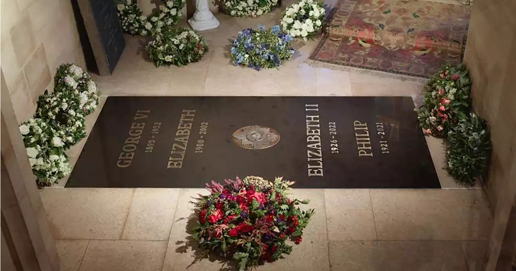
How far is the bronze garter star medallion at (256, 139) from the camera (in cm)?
456.6
